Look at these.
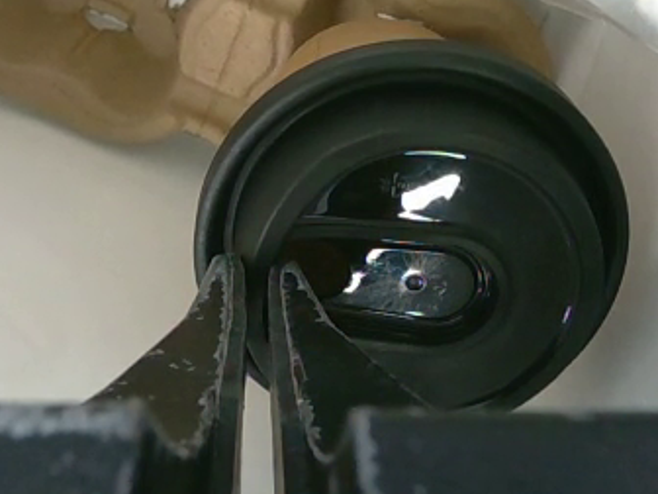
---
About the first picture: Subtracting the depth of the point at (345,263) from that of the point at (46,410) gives -115 mm.
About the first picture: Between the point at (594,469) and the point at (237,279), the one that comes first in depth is the point at (594,469).
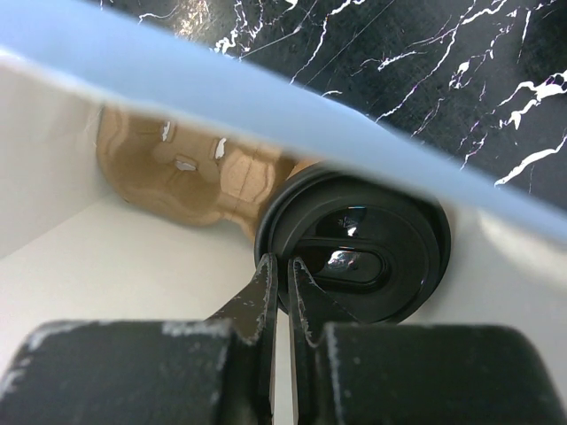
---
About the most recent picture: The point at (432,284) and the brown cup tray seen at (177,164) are 203 mm apart.
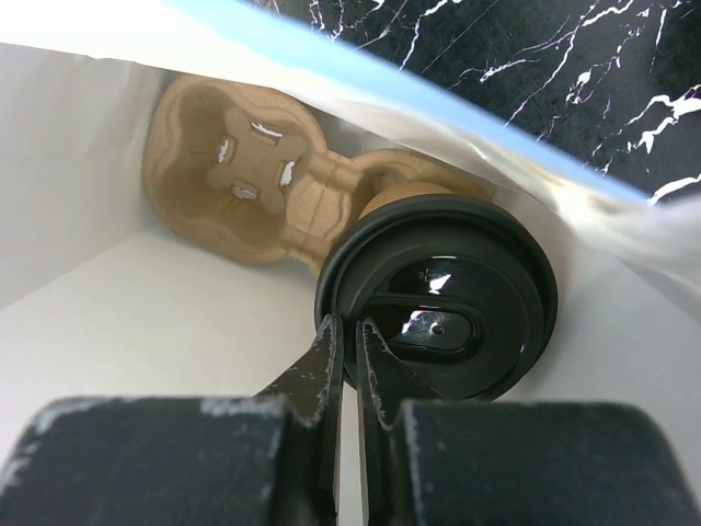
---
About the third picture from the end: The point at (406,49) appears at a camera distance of 139 mm.
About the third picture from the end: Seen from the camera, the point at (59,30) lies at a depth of 286 mm.
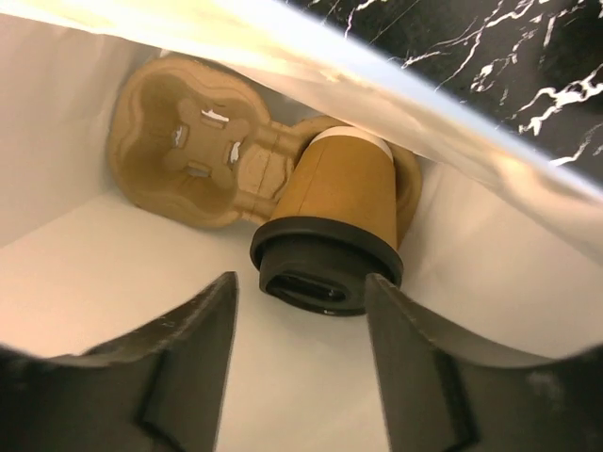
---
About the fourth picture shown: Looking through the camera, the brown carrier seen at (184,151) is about 291 mm away.
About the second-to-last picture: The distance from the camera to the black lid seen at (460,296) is 145 mm.
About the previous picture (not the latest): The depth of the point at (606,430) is 32 mm.
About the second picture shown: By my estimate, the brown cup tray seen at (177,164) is 270 mm from the camera.
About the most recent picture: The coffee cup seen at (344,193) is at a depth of 201 mm.
